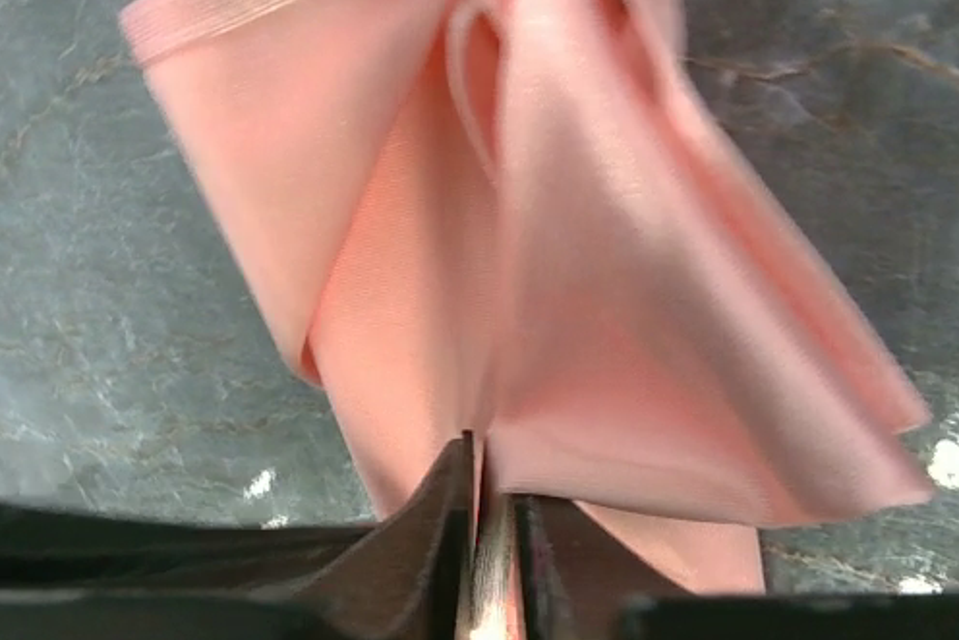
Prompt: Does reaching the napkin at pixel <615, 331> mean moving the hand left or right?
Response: right

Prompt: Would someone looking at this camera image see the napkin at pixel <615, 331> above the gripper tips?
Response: yes

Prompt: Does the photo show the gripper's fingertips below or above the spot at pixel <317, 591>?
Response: above

